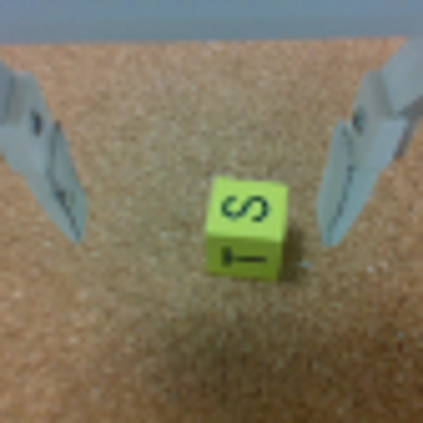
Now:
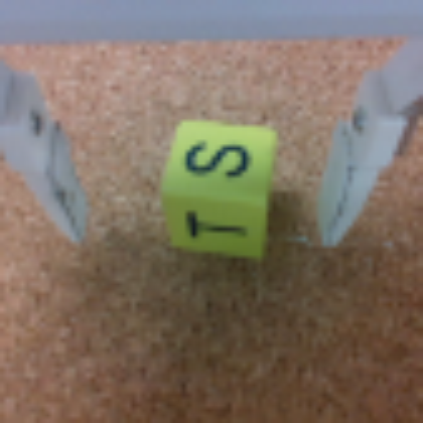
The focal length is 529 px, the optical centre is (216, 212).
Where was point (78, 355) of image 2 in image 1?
[143, 354]
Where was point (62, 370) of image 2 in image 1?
[133, 366]
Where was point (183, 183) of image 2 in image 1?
[221, 226]
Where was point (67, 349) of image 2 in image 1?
[135, 351]
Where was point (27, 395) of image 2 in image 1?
[109, 384]
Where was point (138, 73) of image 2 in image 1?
[170, 131]
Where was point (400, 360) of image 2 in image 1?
[382, 354]
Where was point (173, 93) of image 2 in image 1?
[200, 147]
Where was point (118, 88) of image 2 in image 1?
[155, 143]
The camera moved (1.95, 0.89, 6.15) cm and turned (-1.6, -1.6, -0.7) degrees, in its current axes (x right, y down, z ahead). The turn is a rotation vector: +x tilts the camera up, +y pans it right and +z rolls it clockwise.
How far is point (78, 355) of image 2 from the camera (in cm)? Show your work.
Match in image 1: (143, 354)
Lens distortion: small
Corrected for the turn = (143, 354) rotated by (1.6, 1.6, 0.7) degrees = (157, 337)
Disparity in x = 157 - 78 = 79 px
Pixels from centre = 157 - 216 = -59 px
Depth = (focal length * move right - pixels from centre * move ahead) / disparity = (529 * 1.95 - (-59) * 6.15) / 79 = (1031.55 - (-362.85)) / 79 = 1394.4 / 79 = 17.7 cm
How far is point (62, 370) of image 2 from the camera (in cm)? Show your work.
Match in image 1: (133, 366)
Lens distortion: small
Corrected for the turn = (133, 366) rotated by (1.6, 1.6, 0.7) degrees = (147, 349)
Disparity in x = 147 - 62 = 85 px
Pixels from centre = 147 - 216 = -69 px
Depth = (focal length * move right - pixels from centre * move ahead) / disparity = (529 * 1.95 - (-69) * 6.15) / 85 = (1031.55 - (-424.35)) / 85 = 1455.9 / 85 = 17.1 cm
